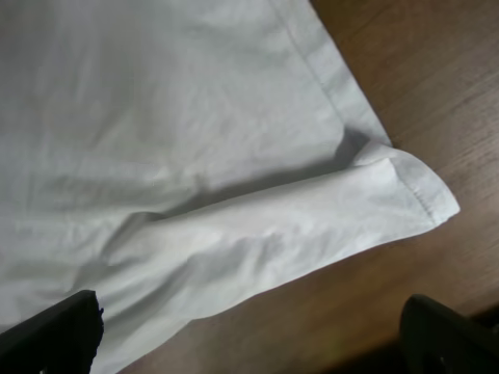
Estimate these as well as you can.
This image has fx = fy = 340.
Operator: How far ahead of the fingertips is the white cloth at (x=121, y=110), measured along the gripper's pointing direction?
Robot: 0.174 m
Operator: Lateral shift needed to align the end effector with the white cloth?
Robot: 0.096 m to the left
Operator: Figure out if the end effector must move up or down in its own image frame to point at the white cloth.
Robot: up
